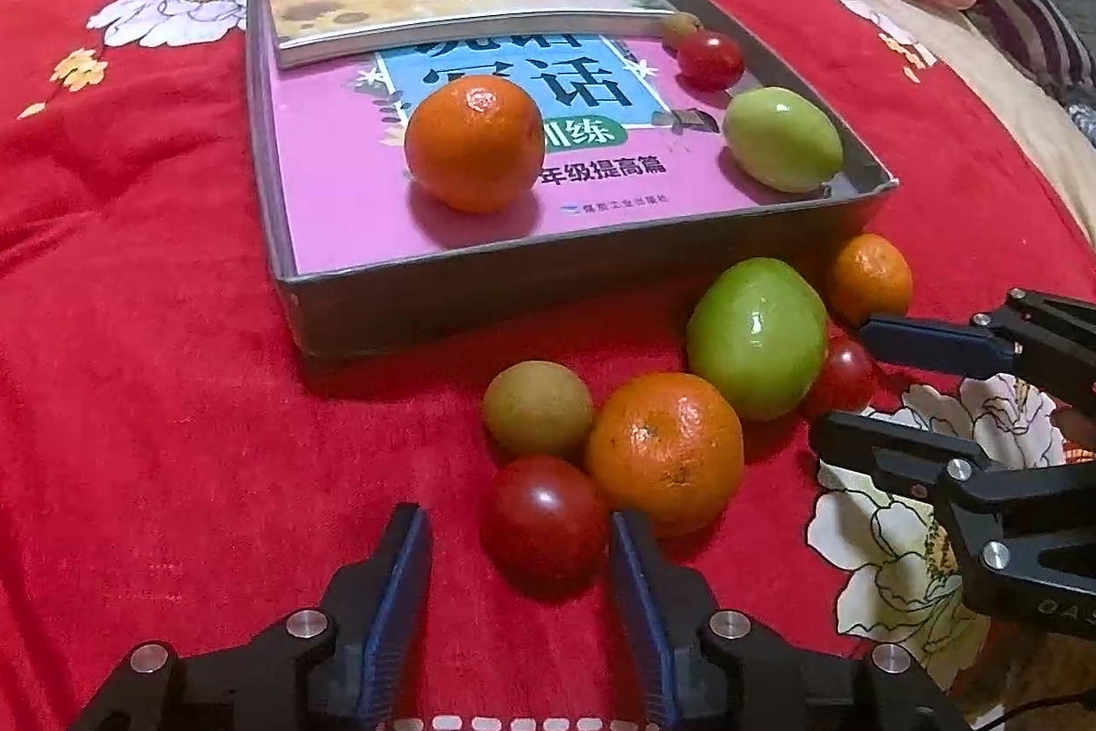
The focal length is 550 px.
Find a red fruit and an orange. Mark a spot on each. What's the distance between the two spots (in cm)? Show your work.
Red fruit: at (543, 521), depth ≈ 11.7 cm
Orange: at (474, 145), depth ≈ 13.6 cm
Difference across the image ≈ 9.5 cm
Depth difference = 13.6 − 11.7 = 1.9 cm
Total distance = √(difference across the image² + depth difference²) = √(9.5² + 1.9²) = 9.7 cm
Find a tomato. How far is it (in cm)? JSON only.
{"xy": [844, 385], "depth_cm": 15.4}
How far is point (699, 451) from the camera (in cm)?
12.4
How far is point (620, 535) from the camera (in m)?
0.10
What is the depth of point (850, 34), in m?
0.31
